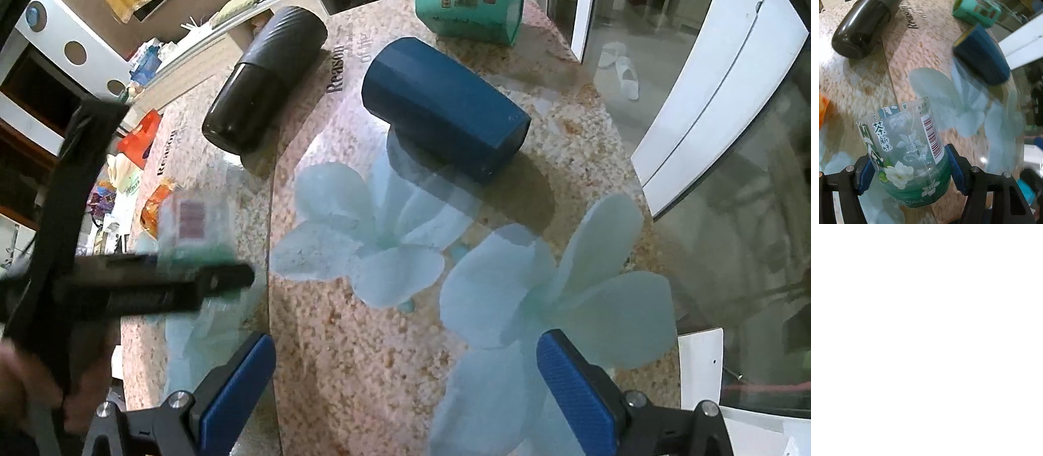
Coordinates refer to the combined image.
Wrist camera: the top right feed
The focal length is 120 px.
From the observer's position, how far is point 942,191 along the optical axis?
74 millimetres

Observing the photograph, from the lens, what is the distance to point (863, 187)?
0.055 metres

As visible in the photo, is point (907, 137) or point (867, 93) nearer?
point (907, 137)

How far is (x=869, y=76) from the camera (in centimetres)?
15.8

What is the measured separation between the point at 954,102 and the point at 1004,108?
0.148 metres

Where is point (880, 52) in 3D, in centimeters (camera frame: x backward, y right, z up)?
(-16.6, -8.1, 10.2)

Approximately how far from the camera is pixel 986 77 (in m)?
0.212

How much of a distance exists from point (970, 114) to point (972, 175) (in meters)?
0.148

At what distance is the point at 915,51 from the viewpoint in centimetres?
18.5

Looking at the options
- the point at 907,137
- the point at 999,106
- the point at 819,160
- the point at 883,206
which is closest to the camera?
the point at 907,137

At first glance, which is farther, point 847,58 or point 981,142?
point 981,142

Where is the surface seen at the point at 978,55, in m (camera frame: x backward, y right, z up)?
(-0.172, 0.082, 0.094)

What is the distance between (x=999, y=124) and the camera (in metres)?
0.237

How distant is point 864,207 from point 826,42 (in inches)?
12.82

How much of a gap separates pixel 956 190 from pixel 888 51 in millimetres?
285

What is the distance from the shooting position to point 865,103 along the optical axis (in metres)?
0.153

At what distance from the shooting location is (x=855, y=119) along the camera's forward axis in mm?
147
